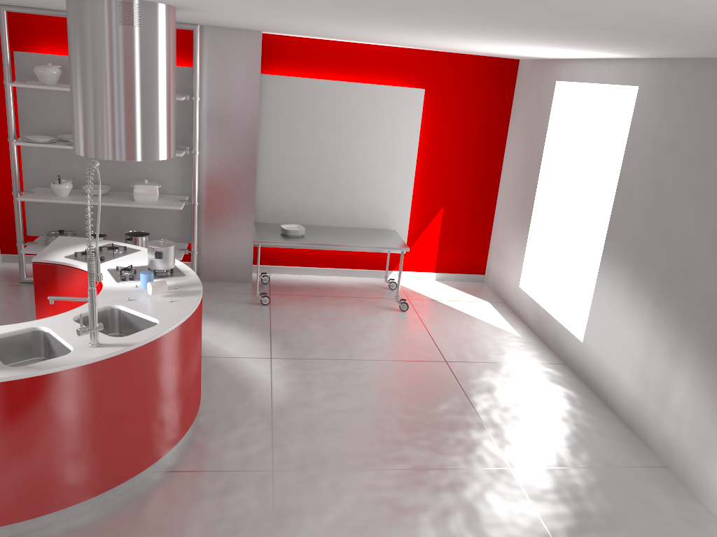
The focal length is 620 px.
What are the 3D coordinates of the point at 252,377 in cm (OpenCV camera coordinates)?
(-82, 84, 478)

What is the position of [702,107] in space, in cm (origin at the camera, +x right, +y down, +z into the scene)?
(219, -103, 395)

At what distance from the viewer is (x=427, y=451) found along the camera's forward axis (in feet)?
13.3

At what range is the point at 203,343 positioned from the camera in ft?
17.3

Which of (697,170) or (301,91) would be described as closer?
(697,170)

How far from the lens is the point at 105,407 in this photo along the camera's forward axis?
3129 millimetres

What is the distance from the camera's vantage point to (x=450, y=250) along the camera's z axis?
7.43m

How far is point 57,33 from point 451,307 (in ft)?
15.9

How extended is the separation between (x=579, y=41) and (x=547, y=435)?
261 cm

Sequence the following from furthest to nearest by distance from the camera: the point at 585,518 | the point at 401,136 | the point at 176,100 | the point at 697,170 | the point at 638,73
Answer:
the point at 401,136
the point at 176,100
the point at 638,73
the point at 697,170
the point at 585,518

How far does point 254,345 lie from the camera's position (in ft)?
17.5

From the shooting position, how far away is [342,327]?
587cm

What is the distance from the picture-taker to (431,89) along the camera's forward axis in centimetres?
680

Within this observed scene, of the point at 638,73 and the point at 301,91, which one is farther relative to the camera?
the point at 301,91

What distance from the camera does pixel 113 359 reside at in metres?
3.10

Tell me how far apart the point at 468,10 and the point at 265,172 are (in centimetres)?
419

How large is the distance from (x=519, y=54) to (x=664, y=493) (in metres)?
3.96

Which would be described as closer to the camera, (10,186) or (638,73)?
(638,73)

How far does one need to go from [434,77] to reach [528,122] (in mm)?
1125

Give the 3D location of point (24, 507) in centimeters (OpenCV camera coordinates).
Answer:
(-161, 116, 300)

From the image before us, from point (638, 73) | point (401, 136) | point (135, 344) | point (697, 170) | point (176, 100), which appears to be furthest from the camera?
point (401, 136)

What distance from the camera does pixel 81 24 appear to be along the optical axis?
3.66 meters

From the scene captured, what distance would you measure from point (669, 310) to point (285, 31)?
155 inches
